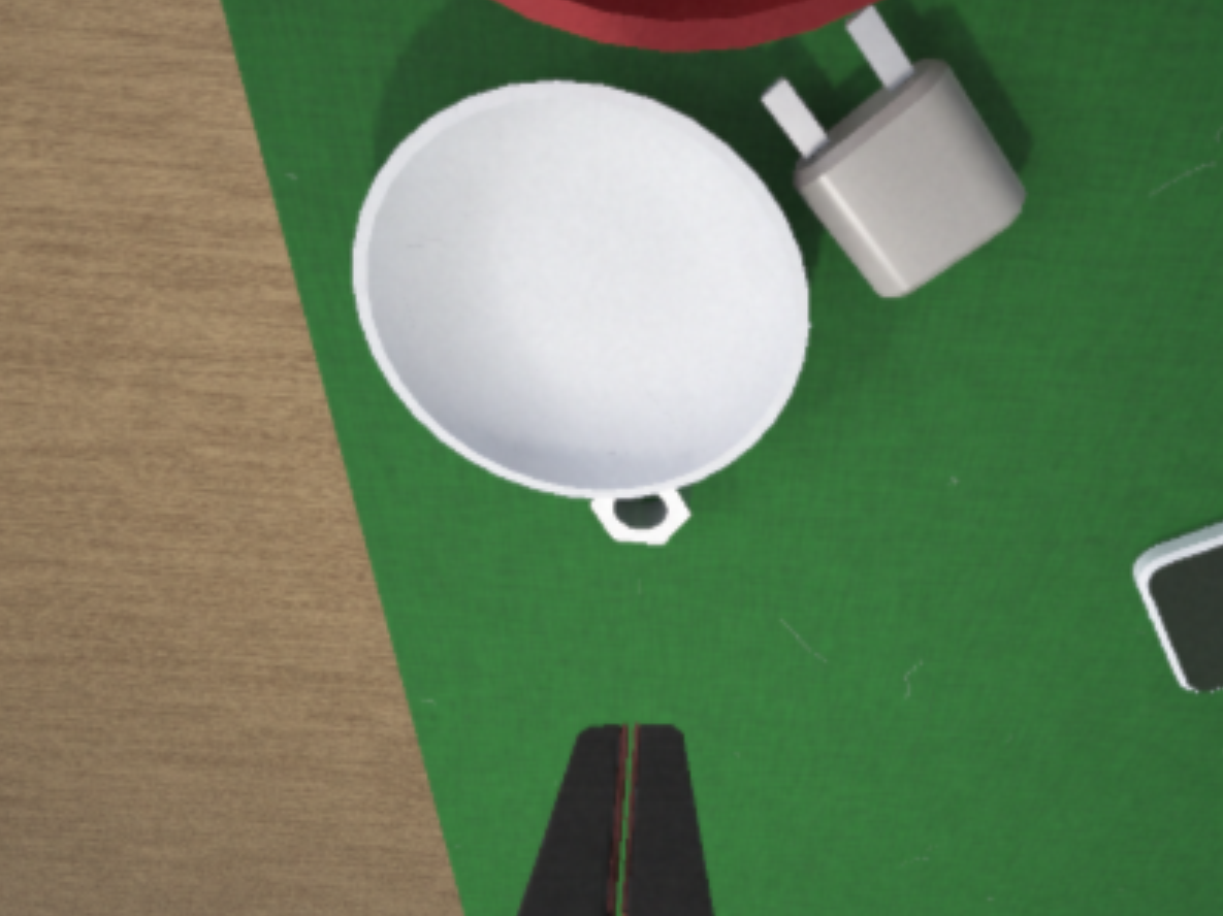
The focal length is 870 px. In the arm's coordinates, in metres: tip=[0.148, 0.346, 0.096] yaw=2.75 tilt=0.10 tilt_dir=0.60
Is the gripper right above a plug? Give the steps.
Plug: pixel (902, 168)
Spot straight below the gripper: (686, 315)
Error right in the picture ~ 0.049 m
Error up in the picture ~ 0.043 m
Picture right, in the arm's axes = (cos(yaw), sin(yaw)) = (cos(2.75), sin(2.75)) = (-0.924, 0.382)
Picture up, in the arm's axes = (-sin(yaw), cos(yaw)) = (-0.382, -0.924)
Move = error right * picture right + error up * picture up = 0.049 * (-0.924, 0.382) + 0.043 * (-0.382, -0.924) = (-0.062, -0.021) m
New position = tip + move = (0.148, 0.346) + (-0.062, -0.021) = (0.086, 0.325) m
Length of the move = sqrt((-0.062)**2 + (-0.021)**2) = 0.065 m
Lined up (within 0.02 m)? 0.065 >= 0.02, so no
